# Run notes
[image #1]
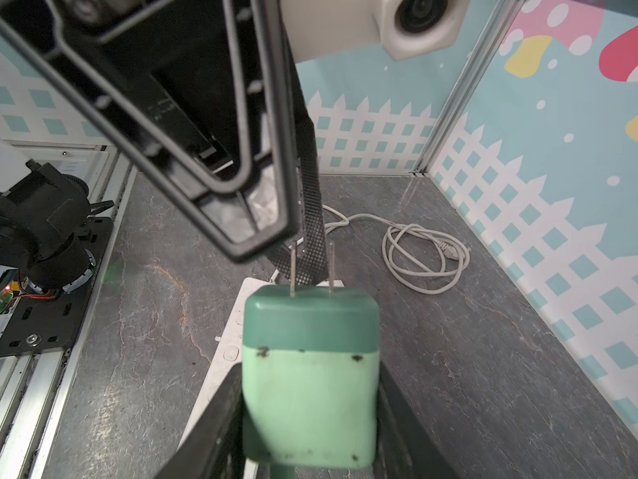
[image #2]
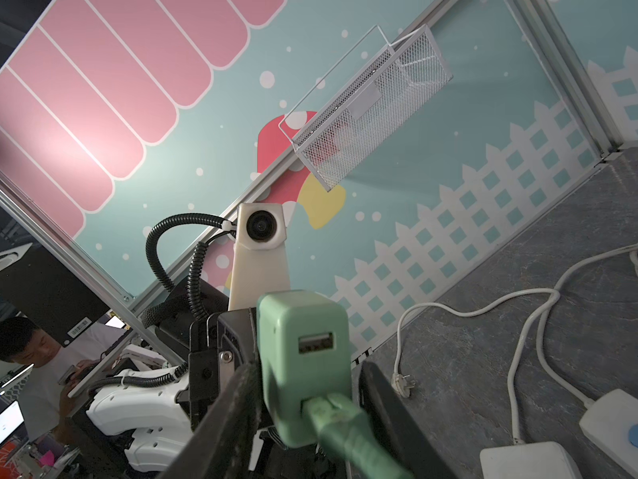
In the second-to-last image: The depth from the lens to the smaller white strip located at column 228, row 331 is 13.1 in.
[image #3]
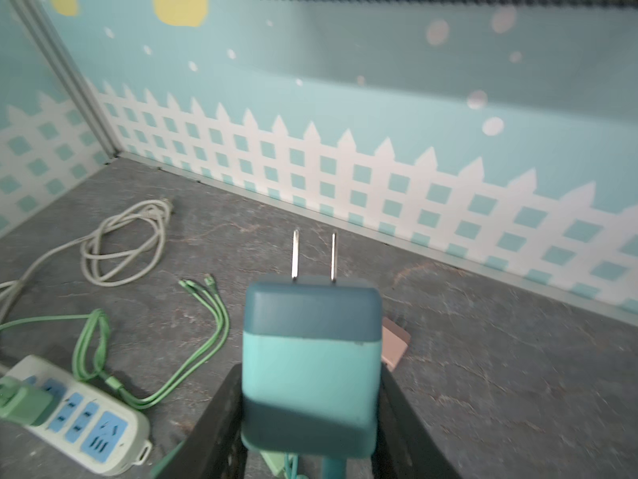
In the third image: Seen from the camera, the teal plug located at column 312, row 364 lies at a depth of 3.0 in.
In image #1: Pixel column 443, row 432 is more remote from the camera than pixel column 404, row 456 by 11.0 in.
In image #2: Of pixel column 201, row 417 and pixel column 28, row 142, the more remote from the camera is pixel column 28, row 142.
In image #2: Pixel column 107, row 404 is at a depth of 12.7 in.
